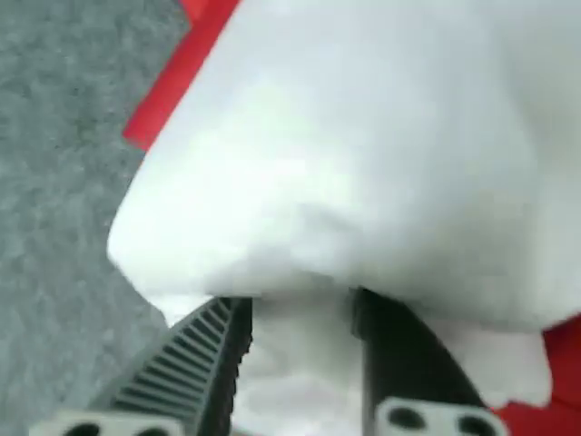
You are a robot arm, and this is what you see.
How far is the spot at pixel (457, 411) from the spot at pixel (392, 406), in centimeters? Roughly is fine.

Roughly 1 centimeter in a straight line.

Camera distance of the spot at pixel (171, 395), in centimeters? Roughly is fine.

Maybe 8 centimeters.

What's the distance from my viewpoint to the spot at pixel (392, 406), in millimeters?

73 millimeters from the camera.

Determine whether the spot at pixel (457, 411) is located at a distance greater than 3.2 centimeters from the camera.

yes

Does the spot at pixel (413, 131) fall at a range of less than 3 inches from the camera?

no

